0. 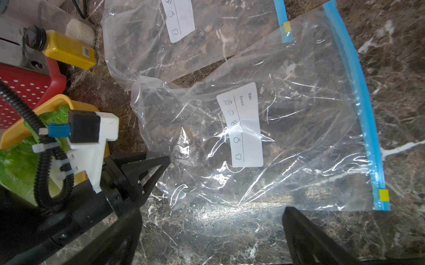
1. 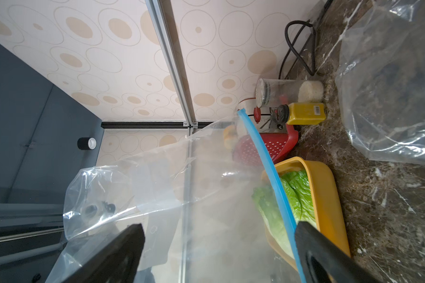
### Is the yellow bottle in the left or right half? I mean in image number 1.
Right.

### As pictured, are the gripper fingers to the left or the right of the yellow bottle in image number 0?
Right.

